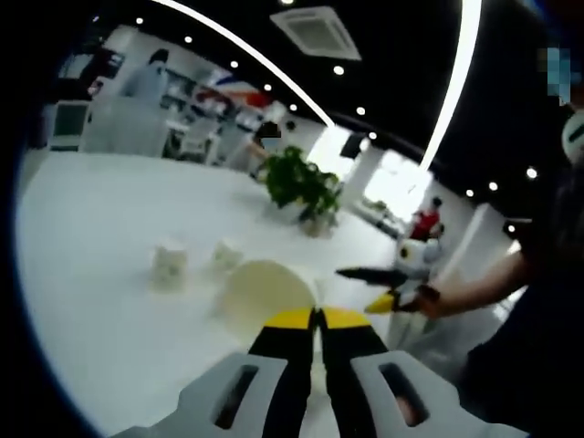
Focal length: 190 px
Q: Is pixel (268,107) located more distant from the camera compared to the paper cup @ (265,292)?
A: Yes.
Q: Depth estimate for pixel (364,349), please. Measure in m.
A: 0.07 m.
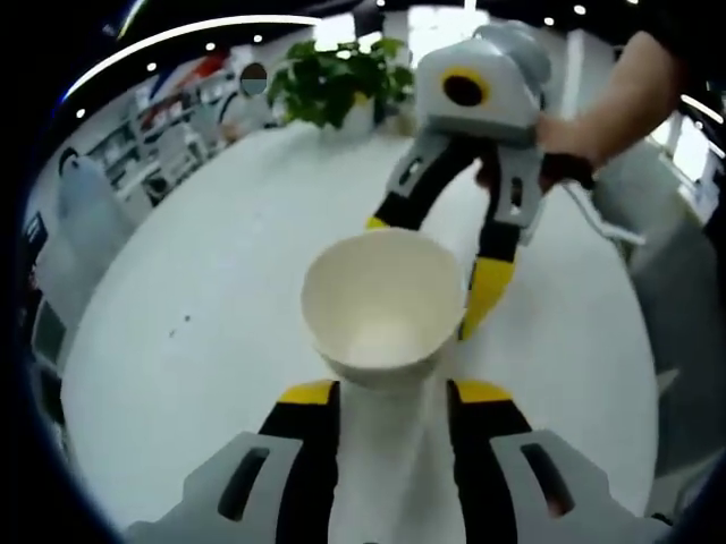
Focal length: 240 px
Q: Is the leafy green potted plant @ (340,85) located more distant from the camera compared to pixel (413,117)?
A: No.
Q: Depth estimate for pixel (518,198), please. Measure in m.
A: 0.13 m.
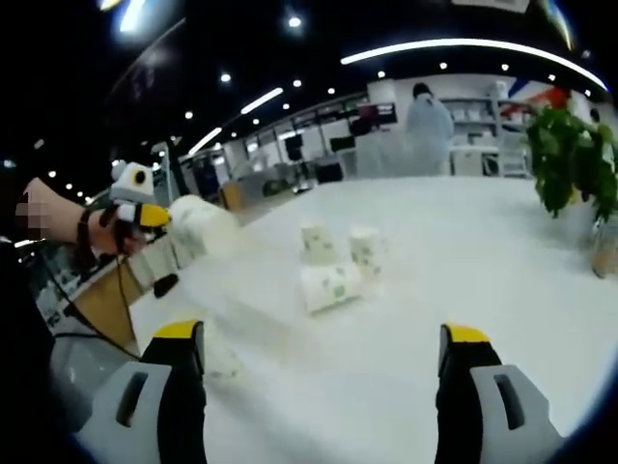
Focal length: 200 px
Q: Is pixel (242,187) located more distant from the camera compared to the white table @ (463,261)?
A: Yes.
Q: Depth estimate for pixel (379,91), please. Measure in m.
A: 3.93 m.
